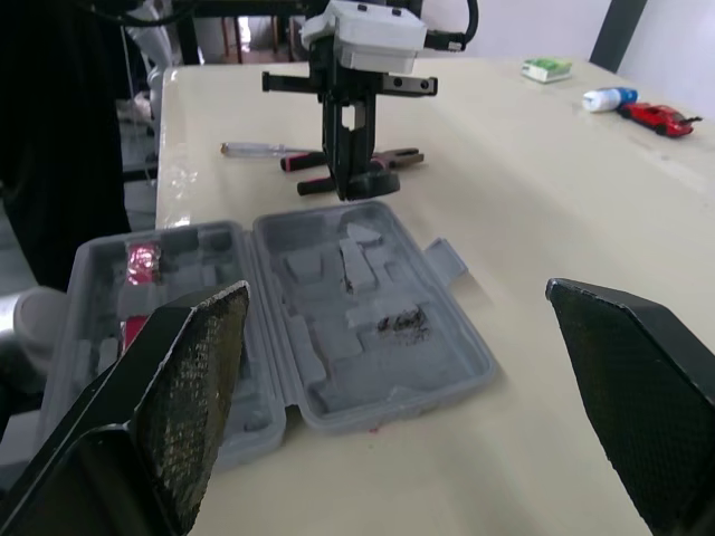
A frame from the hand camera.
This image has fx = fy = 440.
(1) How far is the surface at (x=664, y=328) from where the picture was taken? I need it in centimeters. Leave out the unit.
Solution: 6.9
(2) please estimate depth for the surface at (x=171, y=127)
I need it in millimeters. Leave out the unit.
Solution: 533
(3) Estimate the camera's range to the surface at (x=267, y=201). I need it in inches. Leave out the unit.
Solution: 16.6
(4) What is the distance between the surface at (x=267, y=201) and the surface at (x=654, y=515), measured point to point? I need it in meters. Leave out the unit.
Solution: 0.392
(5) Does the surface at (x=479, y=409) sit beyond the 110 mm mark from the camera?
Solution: yep
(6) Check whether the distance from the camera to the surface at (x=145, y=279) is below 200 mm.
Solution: nope
